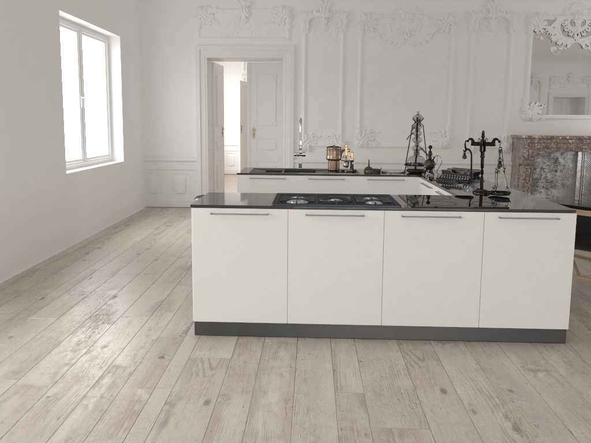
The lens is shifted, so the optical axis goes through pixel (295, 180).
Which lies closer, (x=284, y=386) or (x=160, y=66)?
(x=284, y=386)

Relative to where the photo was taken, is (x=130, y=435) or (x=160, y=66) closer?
(x=130, y=435)

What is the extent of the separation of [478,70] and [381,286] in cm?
572

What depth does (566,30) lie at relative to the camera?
783cm

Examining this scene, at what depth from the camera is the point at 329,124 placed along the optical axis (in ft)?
26.7

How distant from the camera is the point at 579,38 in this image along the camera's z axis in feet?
25.8

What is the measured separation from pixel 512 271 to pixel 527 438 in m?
1.17

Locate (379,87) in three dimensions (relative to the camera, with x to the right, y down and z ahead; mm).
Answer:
(1325, -1473, 8049)

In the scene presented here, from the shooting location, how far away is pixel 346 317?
335 cm

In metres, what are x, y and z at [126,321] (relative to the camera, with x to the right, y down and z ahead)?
(-1.21, 1.00, 3.65)

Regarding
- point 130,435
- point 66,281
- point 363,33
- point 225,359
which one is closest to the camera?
point 130,435

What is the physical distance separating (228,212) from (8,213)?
253 cm

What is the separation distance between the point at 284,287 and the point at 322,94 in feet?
17.1

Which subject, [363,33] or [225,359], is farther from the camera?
[363,33]

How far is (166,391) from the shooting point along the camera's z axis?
2701 mm

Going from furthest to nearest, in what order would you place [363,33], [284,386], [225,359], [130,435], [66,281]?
[363,33]
[66,281]
[225,359]
[284,386]
[130,435]

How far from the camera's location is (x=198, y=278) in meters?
3.35

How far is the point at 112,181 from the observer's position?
276 inches

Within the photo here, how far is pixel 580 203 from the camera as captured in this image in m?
8.19

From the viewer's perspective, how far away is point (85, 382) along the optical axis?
279cm

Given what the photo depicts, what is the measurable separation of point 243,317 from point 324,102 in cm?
525

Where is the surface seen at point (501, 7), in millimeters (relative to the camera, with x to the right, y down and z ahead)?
(3173, -2670, 7847)

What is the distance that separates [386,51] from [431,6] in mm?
946
